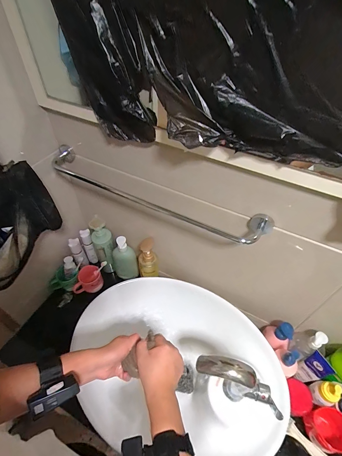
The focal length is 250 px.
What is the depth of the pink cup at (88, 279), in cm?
87.8
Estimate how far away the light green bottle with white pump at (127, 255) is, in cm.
86.9
